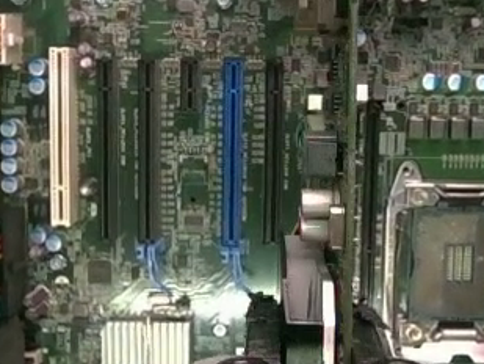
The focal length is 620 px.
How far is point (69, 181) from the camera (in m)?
0.294
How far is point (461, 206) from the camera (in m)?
0.310
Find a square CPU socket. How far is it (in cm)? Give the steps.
Position in the image: (458, 247)
Endpoints: (457, 209), (457, 320)
Span in the image = 320 - 209 = 111 px
True span: about 5.7 cm
Distance = focal length * true span / span in the image = 620 * 5.7 / 111 = 31.8 cm
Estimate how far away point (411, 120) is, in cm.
30.2
